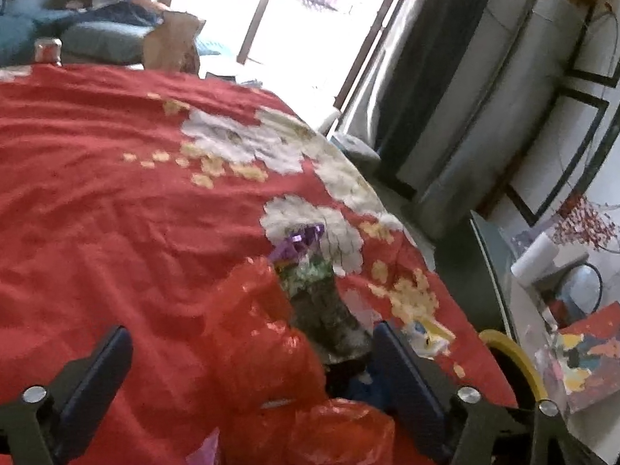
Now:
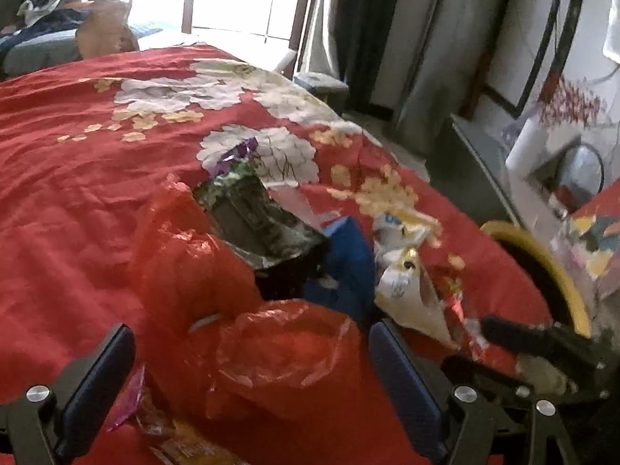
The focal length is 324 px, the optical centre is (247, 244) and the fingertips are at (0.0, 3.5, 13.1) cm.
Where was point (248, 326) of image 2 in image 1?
[320, 417]
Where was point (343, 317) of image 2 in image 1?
[388, 419]
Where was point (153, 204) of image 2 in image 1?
[245, 283]
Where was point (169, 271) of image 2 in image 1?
[260, 357]
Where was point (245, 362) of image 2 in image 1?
[312, 444]
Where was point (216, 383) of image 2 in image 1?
[278, 454]
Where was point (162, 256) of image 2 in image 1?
[253, 340]
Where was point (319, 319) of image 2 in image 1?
[372, 419]
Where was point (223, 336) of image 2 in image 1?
[297, 421]
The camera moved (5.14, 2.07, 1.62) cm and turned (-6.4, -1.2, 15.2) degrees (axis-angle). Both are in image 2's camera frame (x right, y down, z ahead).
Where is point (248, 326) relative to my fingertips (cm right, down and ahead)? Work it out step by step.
Same point in image 1: (320, 417)
Lens distortion: too large to triangulate
Estimated depth ≈ 11.7 cm
Right of the camera = (x − centre x) × depth / focal length = (248 − 247) × 11.7 / 324 = 0.0 cm
Down from the camera = (y − centre y) × depth / focal length = (326 − 244) × 11.7 / 324 = 3.0 cm
Offset = (right, down, depth) − fingertips = (0.0, 3.0, 11.7) − (0.0, 3.5, 13.1) = (0.0, -0.5, -1.4) cm
Is that point where the fingertips would close? yes
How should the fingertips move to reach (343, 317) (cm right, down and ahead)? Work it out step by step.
Same point in image 1: (388, 419)
Lens distortion: too large to triangulate
Estimated depth ≈ 11.9 cm
Right of the camera ≈ 3.7 cm
Down from the camera ≈ 2.8 cm
Offset = (right, down, depth) − fingertips = (3.7, 2.8, 11.9) − (0.0, 3.5, 13.1) = (3.7, -0.7, -1.2) cm
Is that point where the fingertips would close? maybe
